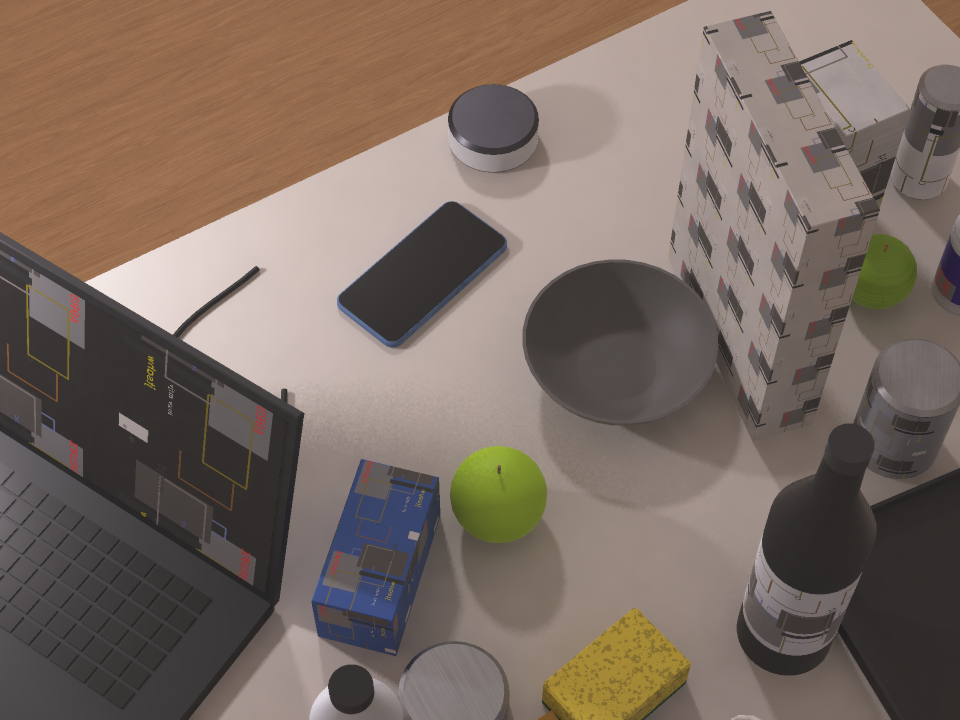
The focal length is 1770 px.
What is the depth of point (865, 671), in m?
1.386
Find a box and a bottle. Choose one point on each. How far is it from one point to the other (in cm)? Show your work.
Box: pixel (377, 557), depth ≈ 137.1 cm
Bottle: pixel (810, 560), depth ≈ 123.1 cm
Difference across the image ≈ 30.9 cm
Depth difference = 137.1 - 123.1 = 14.0 cm
Distance = sqrt(difference across the image^2 + depth difference^2) = sqrt(30.9^2 + 14.0^2) = 33.9 cm
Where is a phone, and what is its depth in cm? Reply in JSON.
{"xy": [421, 274], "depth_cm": 158.8}
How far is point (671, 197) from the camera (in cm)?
164.5
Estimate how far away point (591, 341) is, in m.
1.554
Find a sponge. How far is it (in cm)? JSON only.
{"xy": [618, 674], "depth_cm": 135.1}
